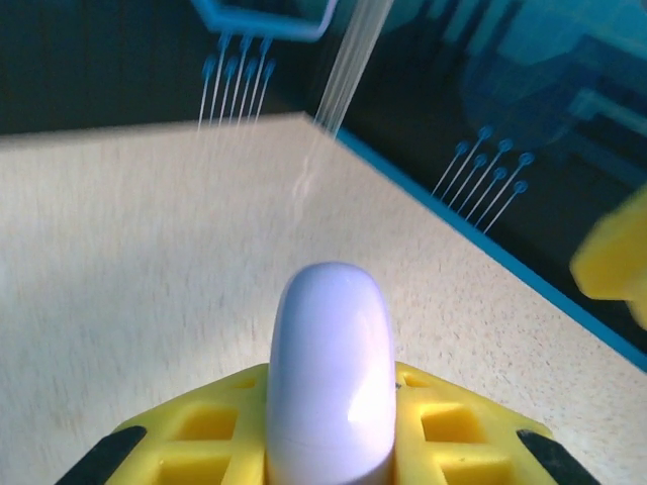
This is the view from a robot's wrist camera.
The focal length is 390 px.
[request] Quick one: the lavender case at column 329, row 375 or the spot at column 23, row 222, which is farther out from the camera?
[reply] the spot at column 23, row 222
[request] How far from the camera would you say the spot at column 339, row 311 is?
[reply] 61 millimetres
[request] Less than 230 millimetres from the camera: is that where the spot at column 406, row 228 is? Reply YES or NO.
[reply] NO
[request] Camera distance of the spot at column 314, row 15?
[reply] 603 millimetres
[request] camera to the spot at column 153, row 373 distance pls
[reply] 286 millimetres
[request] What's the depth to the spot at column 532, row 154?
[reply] 573 millimetres
